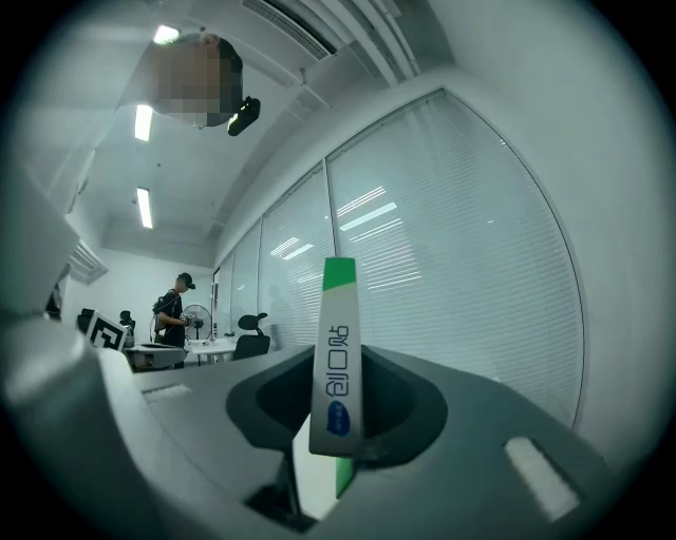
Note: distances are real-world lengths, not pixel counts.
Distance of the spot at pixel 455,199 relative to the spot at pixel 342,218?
0.624 m.
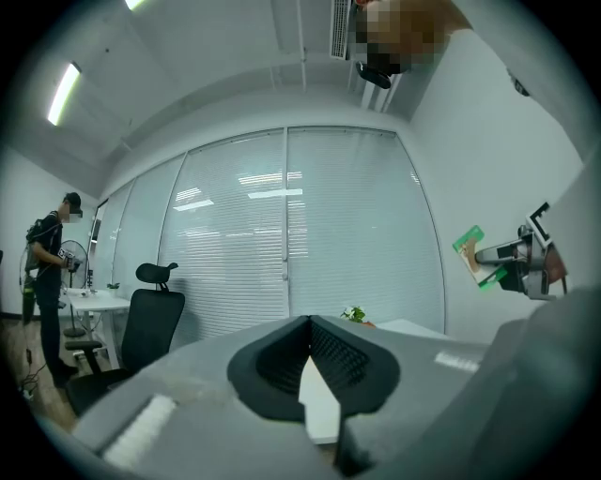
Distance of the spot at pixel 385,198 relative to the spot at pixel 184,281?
1.540 m.
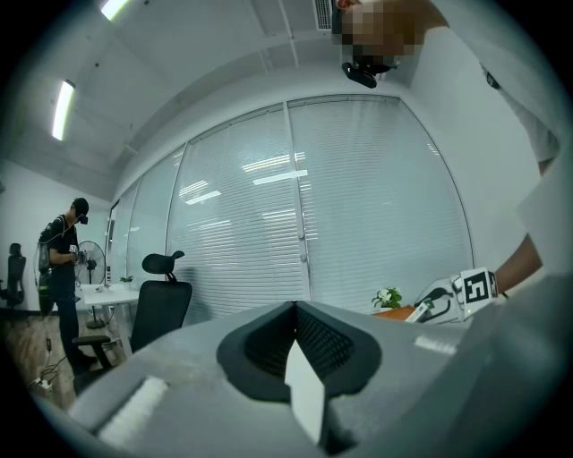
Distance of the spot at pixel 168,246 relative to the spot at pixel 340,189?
1.304 m.
